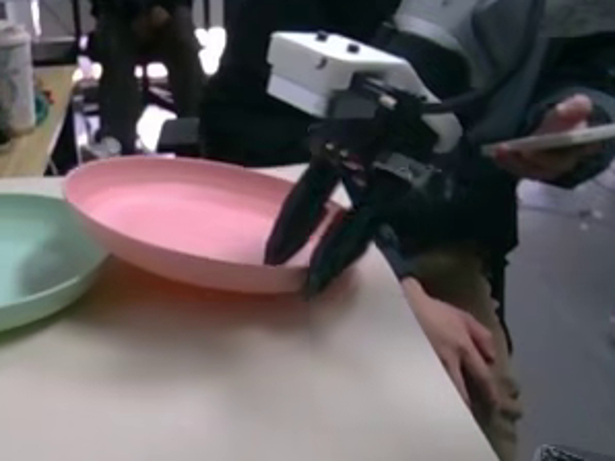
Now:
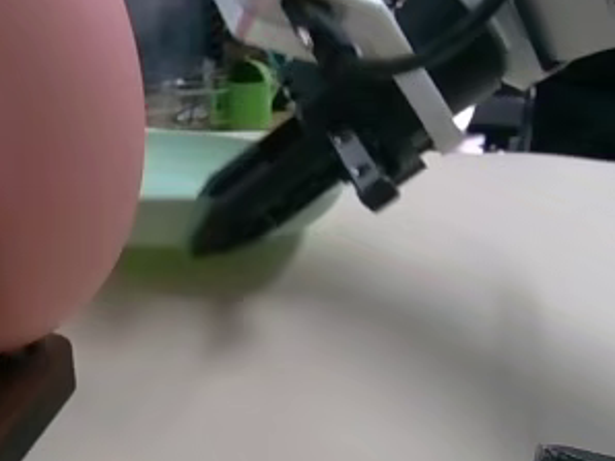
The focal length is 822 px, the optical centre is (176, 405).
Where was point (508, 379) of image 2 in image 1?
[195, 336]
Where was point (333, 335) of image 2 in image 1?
[67, 330]
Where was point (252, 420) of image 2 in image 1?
[20, 398]
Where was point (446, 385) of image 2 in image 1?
[153, 348]
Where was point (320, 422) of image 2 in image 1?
[69, 390]
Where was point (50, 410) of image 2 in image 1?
out of view
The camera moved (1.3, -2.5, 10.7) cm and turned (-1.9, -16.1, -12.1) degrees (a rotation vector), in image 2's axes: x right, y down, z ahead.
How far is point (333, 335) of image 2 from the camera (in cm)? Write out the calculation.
In image 1: (67, 330)
Lens distortion: small
Without the rotation = (67, 330) rotated by (1.9, 16.1, 12.1) degrees = (319, 305)
Parallax in y = 305 - 335 = -30 px
Pixels from centre = 305 - 405 = -100 px
Depth = (focal length * move down - pixels from centre * move ahead) / parallax = (822 * (-2.5) - (-100) * 10.7) / (-30) = (-2055 - (-1070)) / (-30) = -985 / (-30) = 32.8 cm
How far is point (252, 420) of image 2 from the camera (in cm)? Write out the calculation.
In image 1: (20, 398)
Lens distortion: small
Without the rotation = (20, 398) rotated by (1.9, 16.1, 12.1) degrees = (259, 363)
Parallax in y = 363 - 420 = -57 px
Pixels from centre = 363 - 405 = -42 px
Depth = (focal length * move down - pixels from centre * move ahead) / parallax = (822 * (-2.5) - (-42) * 10.7) / (-57) = (-2055 - (-449.4)) / (-57) = -1605.6 / (-57) = 28.2 cm
